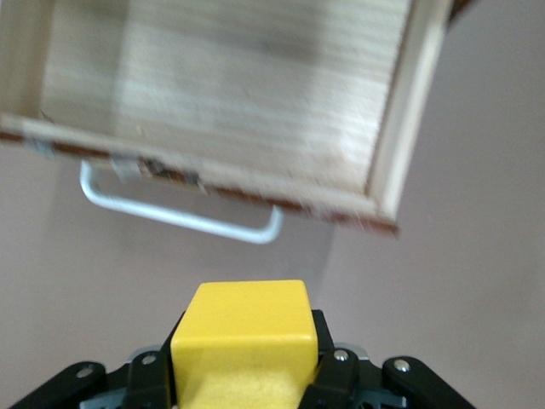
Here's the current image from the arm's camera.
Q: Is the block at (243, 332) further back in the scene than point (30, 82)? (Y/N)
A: N
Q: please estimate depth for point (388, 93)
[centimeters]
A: 28.1
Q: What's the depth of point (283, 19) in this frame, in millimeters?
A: 280
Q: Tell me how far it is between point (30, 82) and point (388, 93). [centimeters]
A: 30.5
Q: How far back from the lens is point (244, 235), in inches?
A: 10.6
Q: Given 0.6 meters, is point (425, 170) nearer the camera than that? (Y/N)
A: Y
